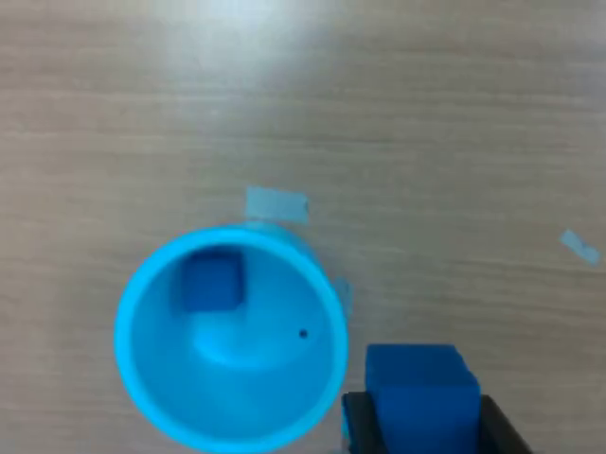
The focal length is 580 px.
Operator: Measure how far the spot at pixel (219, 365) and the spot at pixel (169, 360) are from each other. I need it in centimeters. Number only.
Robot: 3.5
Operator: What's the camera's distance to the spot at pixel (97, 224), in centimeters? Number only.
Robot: 31.4
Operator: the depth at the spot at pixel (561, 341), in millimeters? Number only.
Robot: 313
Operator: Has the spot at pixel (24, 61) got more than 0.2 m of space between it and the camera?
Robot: yes
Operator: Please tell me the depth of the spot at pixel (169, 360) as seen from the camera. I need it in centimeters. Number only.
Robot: 28.6
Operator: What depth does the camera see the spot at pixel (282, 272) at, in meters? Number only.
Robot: 0.307
